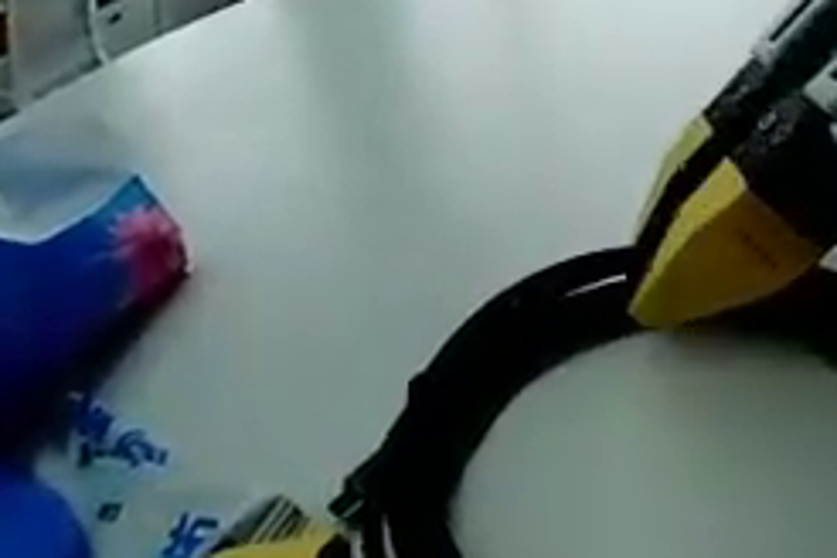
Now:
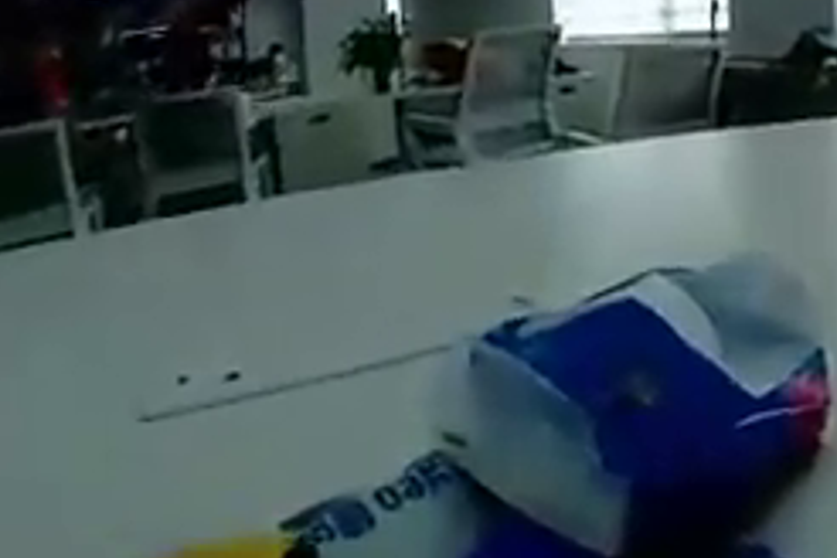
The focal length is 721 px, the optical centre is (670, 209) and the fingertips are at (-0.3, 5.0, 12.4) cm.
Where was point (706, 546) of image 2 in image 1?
[34, 414]
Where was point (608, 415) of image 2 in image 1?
out of view
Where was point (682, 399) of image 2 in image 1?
out of view
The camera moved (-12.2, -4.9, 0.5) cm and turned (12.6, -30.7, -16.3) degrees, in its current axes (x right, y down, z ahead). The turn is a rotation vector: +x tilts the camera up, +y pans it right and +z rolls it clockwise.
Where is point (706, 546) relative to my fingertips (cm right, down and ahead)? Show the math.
Same point in image 1: (34, 414)
Lens distortion: too large to triangulate
Depth by eye ~ 22.3 cm
Right of the camera ~ 1.2 cm
Down from the camera ~ 11.3 cm
From the fingertips = (right, down, depth) - fingertips = (1.2, 11.3, 22.3) - (-0.3, 5.0, 12.4) = (1.5, 6.3, 9.9) cm
Would the fingertips close on that exact spot? no
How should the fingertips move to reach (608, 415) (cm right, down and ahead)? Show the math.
Same point in image 1: out of view, so can't triangulate
Depth by eye ~ 21.6 cm
Right of the camera ~ -1.9 cm
Down from the camera ~ 6.4 cm
From the fingertips = (right, down, depth) - fingertips = (-1.9, 6.4, 21.6) - (-0.3, 5.0, 12.4) = (-1.6, 1.4, 9.2) cm
Would the fingertips close on that exact spot? no
